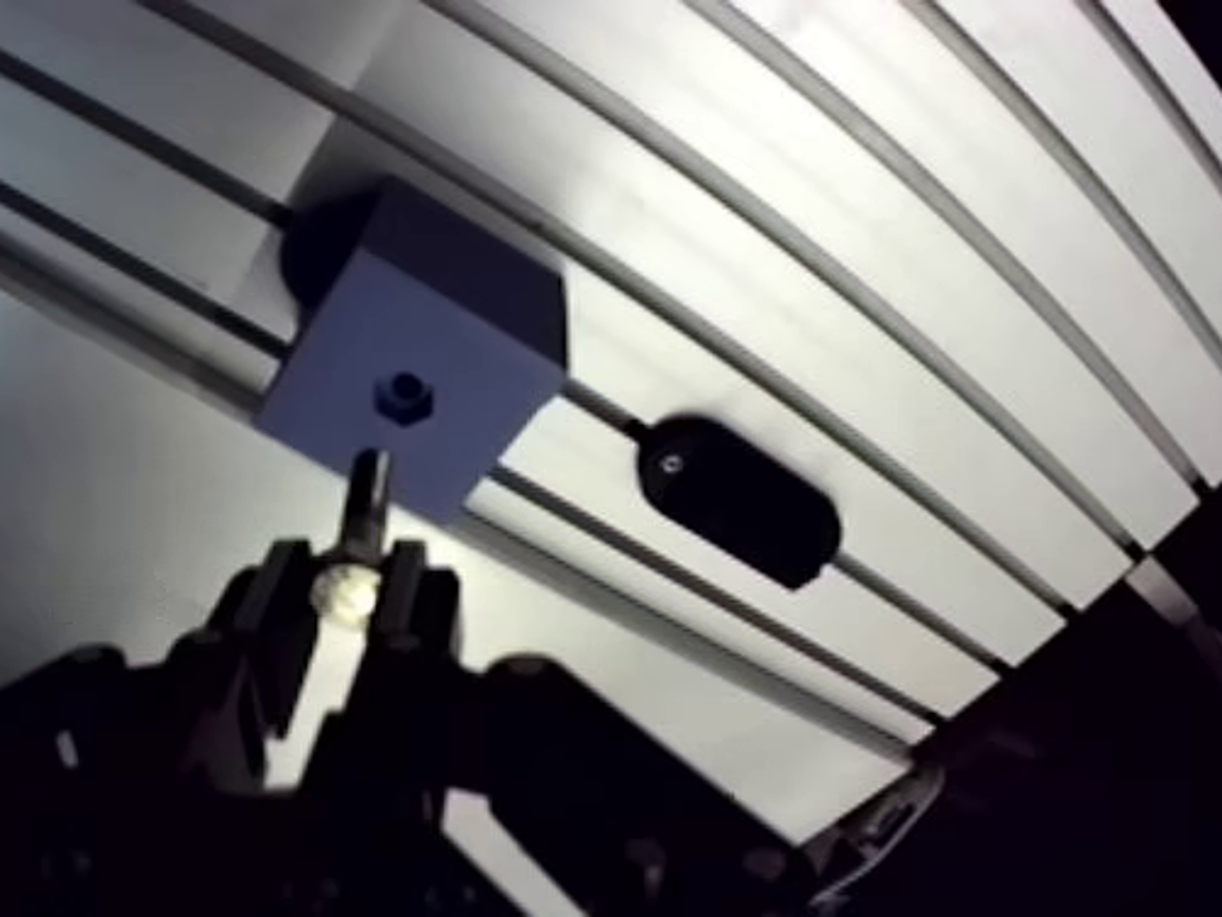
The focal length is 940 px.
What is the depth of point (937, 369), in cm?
36.6
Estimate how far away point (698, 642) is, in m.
0.446
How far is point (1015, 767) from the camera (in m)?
2.018
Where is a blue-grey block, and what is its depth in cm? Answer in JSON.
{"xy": [437, 310], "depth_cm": 27.4}
